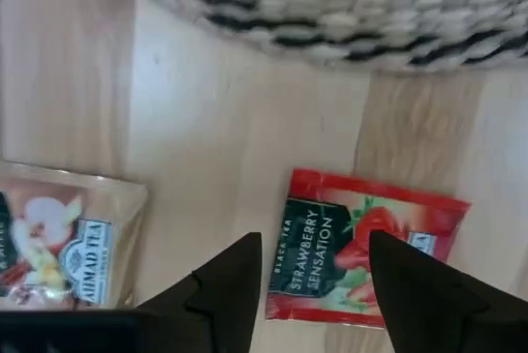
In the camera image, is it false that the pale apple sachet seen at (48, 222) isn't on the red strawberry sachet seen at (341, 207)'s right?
no

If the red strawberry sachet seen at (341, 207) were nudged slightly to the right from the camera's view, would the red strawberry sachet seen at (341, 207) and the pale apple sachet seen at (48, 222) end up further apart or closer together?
further apart

